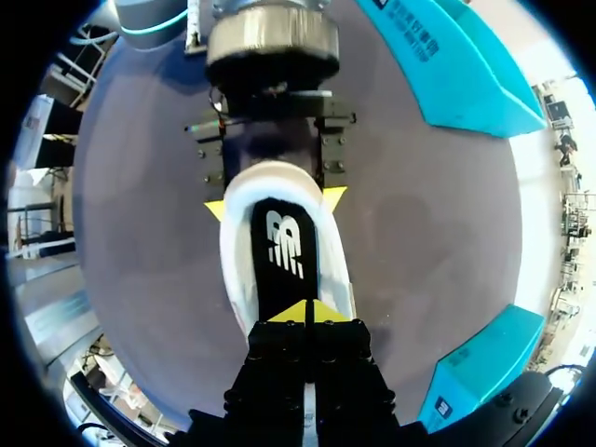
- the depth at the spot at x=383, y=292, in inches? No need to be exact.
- 9 inches
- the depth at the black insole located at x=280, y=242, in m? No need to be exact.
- 0.17 meters
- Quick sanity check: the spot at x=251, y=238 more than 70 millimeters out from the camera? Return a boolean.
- True
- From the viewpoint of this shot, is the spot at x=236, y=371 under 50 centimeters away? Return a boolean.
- True
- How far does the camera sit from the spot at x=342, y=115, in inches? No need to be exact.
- 5 inches
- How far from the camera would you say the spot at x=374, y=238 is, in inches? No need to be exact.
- 9 inches
